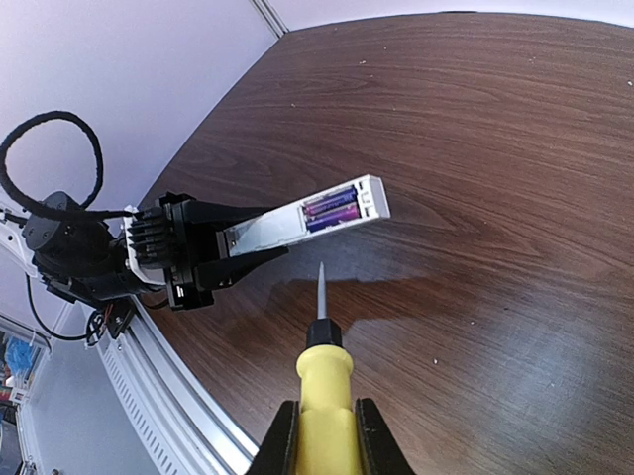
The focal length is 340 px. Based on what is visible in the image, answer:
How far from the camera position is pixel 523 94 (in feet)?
1.081

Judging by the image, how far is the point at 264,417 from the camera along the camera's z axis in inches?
11.21

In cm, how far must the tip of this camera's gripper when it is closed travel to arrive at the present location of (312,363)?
1.7

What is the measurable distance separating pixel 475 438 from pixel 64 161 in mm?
785

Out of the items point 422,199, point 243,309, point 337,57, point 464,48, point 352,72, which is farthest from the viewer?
point 337,57

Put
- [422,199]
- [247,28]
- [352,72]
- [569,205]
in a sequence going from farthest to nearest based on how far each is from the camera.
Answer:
[247,28], [352,72], [422,199], [569,205]

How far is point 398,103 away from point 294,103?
202 mm

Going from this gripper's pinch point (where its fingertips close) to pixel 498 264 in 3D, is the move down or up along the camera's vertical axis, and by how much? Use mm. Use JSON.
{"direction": "up", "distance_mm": 30}

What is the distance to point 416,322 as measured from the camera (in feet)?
0.880

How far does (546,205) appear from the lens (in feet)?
0.846

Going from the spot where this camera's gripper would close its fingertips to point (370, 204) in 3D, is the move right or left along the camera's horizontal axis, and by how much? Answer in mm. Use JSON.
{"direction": "right", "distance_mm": 31}

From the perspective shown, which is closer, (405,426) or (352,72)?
(405,426)

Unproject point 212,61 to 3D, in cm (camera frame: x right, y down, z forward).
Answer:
(-27.3, -43.3, 73.4)

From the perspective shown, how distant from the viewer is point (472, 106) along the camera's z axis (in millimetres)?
358

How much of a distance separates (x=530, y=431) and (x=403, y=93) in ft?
1.372

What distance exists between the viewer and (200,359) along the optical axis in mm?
357

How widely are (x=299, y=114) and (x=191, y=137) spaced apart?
1.002 feet

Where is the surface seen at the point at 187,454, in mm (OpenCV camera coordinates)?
(-147, 240, 293)

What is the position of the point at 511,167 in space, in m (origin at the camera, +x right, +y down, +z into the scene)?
(0.189, -0.067, 0.294)

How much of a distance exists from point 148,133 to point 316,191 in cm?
50.2

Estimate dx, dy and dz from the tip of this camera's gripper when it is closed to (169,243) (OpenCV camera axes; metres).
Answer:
(-0.097, -0.049, 0.104)

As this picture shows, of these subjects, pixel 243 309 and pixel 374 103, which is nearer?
pixel 243 309

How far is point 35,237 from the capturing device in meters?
0.203

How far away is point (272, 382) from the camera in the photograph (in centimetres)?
30.0

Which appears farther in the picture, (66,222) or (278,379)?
(278,379)

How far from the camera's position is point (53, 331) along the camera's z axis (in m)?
0.586

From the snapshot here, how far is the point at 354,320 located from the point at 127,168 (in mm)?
628
